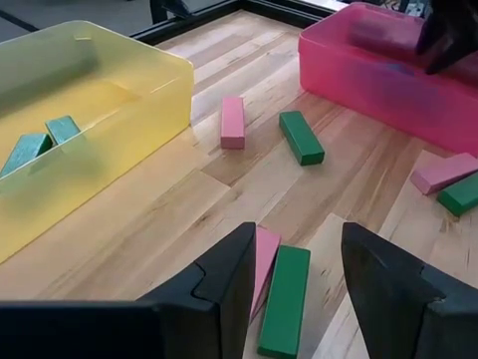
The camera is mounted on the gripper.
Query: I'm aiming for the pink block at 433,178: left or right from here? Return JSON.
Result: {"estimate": "right"}
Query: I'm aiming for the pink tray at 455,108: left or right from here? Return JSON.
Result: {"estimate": "right"}
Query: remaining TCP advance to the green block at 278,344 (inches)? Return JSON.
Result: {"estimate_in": 2.2}
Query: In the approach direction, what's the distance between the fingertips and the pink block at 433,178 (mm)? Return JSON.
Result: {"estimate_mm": 198}
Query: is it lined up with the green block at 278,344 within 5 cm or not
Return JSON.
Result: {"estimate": false}
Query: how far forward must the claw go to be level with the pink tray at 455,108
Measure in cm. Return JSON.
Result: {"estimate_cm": 23.6}
